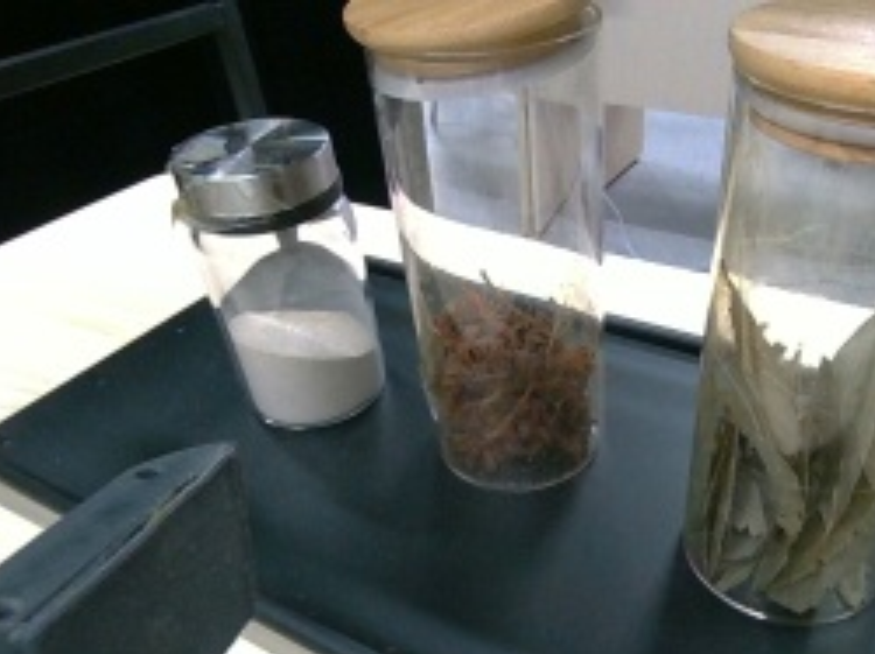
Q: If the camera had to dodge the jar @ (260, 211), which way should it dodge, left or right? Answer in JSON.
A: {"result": "right"}
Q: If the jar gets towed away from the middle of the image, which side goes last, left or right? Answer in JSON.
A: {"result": "right"}
